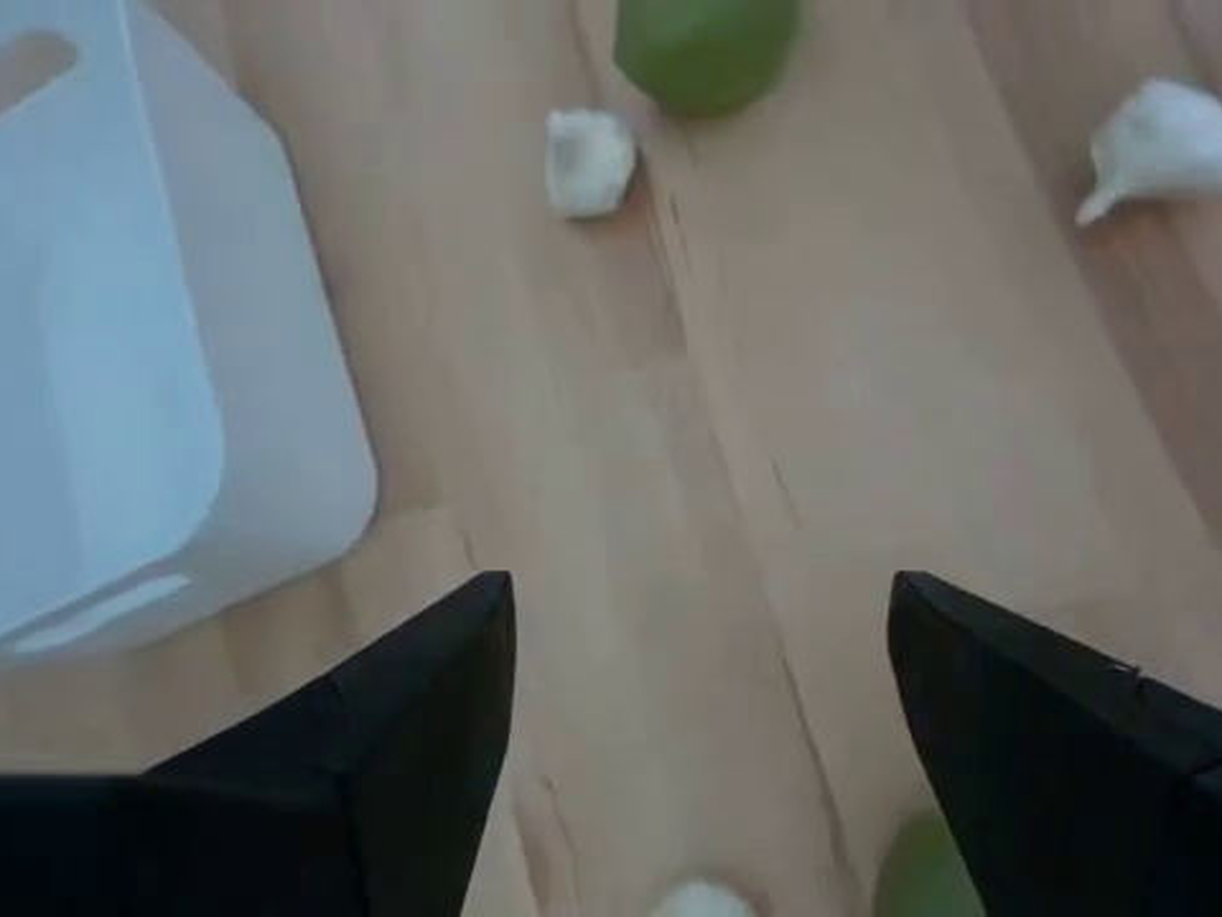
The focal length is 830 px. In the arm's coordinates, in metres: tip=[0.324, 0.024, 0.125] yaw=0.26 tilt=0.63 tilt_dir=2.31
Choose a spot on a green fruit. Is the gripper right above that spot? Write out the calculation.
Green fruit: pixel (935, 872)
Going straight down, the gripper lands at: (821, 616)
Offset right in the image ≈ 0.026 m
Offset up in the image ≈ -0.059 m
Image right, in the arm's axes = (cos(yaw), sin(yaw)) = (cos(0.26), sin(0.26)) = (0.966, 0.257)
Image up, in the arm's axes = (-sin(yaw), cos(yaw)) = (-0.257, 0.966)
Move = offset right * image right + offset up * image up = 0.026 * (0.966, 0.257) + (-0.059) * (-0.257, 0.966) = (0.040, -0.050) m
New position = tip + move = (0.324, 0.024) + (0.040, -0.050) = (0.364, -0.026) m
Distance to move = sqrt(0.040^2 + (-0.050)^2) = 0.064 m
Lined up (within 0.02 m)? 0.064 >= 0.02, so no
